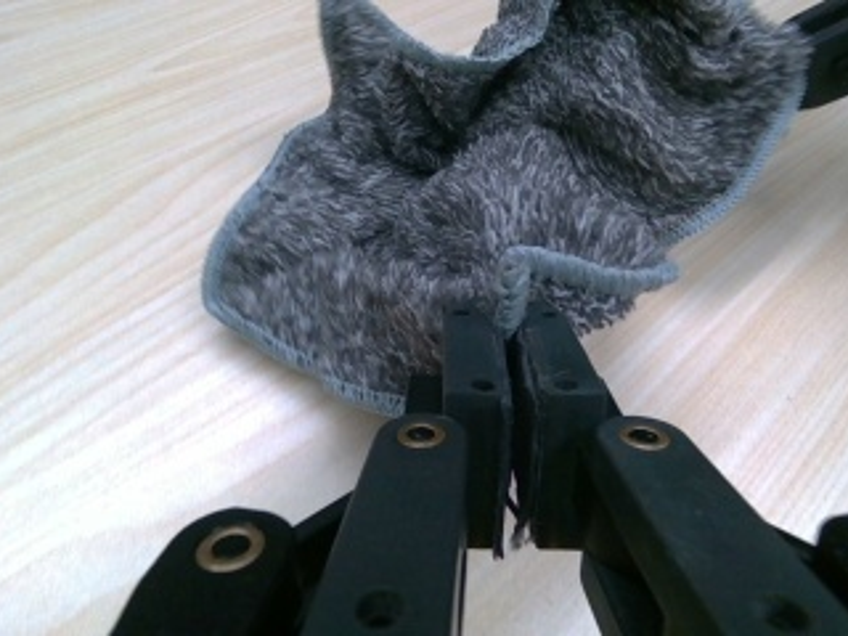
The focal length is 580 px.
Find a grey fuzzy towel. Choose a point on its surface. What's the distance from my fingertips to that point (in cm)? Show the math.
Where the fingertips would meet: at (499, 356), depth ≈ 11.4 cm
Grey fuzzy towel: at (499, 178), depth ≈ 15.5 cm
Ahead = object depth - fingertip depth = 15.5 - 11.4 = 4.1 cm
Right of the fingertips ≈ 0.4 cm
Down from the fingertips ≈ -4.5 cm
Total distance = sqrt(ahead^2 + right^2 + down^2) = sqrt(4.1^2 + 0.4^2 + (-4.5)^2) = 6.1 cm
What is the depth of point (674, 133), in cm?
17.4
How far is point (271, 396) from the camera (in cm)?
17.0
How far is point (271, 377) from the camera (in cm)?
17.4
